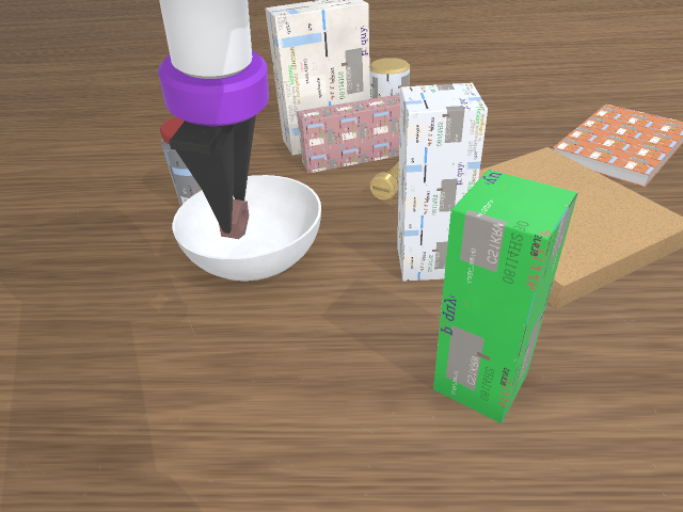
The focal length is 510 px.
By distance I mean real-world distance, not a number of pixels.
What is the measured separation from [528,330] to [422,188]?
190 mm

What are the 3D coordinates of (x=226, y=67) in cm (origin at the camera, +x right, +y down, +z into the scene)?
(-6.2, -10.1, 27.3)

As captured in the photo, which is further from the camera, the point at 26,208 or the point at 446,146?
the point at 26,208

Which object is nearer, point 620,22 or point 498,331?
point 498,331

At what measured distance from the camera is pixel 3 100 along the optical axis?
1.121 metres

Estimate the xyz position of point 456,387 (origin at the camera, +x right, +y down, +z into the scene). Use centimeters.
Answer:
(10.2, 11.7, 44.9)

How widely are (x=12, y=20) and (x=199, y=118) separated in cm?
189.3

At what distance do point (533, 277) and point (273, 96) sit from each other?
0.841 meters

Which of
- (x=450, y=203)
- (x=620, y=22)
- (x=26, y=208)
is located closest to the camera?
(x=450, y=203)

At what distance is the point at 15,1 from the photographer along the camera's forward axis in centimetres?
194.6

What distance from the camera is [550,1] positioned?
4.994ft

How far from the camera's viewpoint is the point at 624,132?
80.4cm

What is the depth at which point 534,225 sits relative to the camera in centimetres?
32.5

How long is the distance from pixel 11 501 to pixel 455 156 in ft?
1.591

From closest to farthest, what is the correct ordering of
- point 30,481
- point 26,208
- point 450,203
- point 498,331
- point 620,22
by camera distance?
point 498,331
point 30,481
point 450,203
point 26,208
point 620,22

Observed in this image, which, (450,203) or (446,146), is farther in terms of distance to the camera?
(450,203)

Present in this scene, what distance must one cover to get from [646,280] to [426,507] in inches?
14.58

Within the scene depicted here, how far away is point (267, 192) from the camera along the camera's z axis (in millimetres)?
672

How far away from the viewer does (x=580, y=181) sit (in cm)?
67.3

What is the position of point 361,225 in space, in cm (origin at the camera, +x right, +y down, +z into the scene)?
(2.7, -4.1, 68.1)

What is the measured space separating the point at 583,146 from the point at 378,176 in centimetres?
33.1

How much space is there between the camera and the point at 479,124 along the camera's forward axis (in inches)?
18.45

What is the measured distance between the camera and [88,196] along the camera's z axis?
77.9 cm
